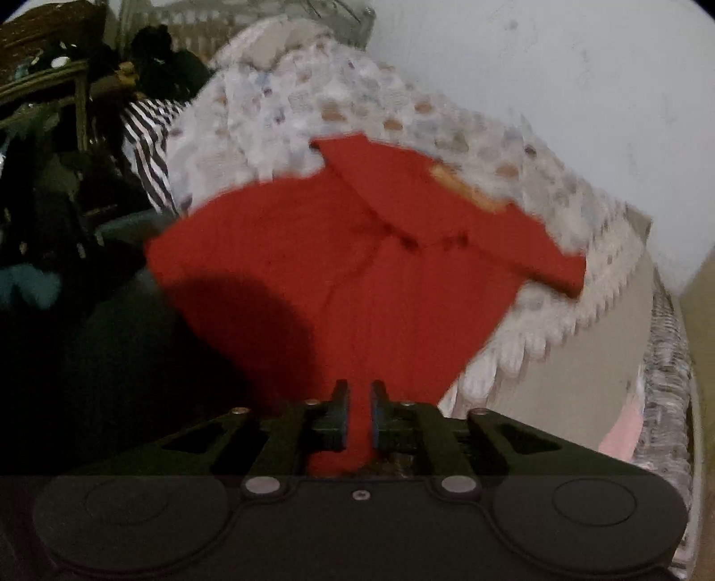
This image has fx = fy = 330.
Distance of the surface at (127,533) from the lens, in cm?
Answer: 3.3 cm.
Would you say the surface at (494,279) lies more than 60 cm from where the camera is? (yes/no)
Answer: no
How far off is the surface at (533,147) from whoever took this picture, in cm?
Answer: That's 75.2 cm.
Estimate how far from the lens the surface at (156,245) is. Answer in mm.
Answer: About 348 mm from the camera.
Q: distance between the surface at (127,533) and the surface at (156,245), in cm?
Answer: 39.7 cm or so.
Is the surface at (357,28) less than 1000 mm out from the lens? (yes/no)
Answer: no
